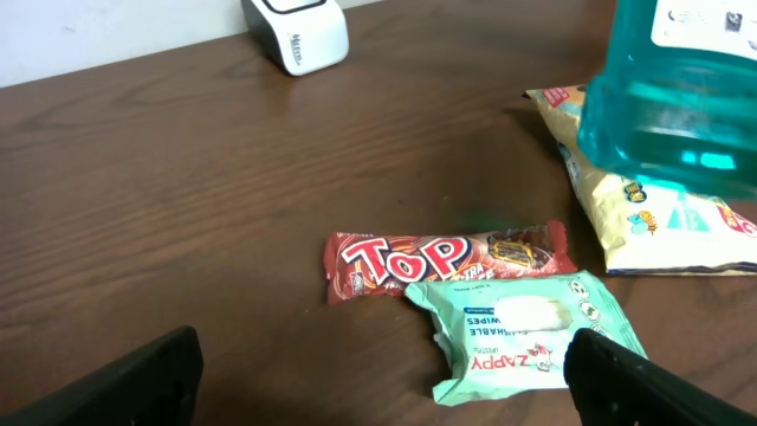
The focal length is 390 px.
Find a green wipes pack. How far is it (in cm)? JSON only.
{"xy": [509, 321], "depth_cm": 21.0}
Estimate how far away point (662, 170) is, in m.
0.126
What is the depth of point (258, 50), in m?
0.487
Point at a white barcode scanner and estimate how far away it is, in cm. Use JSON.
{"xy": [298, 27], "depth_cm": 41.2}
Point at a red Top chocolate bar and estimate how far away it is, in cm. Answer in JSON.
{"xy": [374, 264], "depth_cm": 25.7}
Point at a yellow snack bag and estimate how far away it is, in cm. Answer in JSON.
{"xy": [671, 231], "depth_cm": 24.3}
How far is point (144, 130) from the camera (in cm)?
37.3
